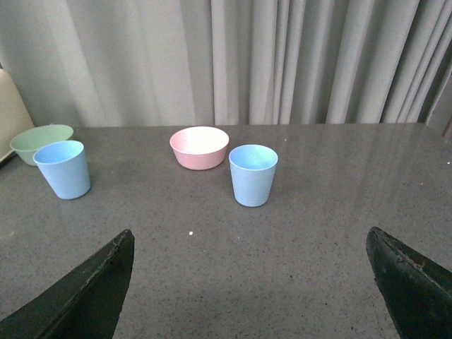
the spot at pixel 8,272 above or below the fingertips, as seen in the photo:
below
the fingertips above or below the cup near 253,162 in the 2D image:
below
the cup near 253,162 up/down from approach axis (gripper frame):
down: 6 in
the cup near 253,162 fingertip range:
15 in
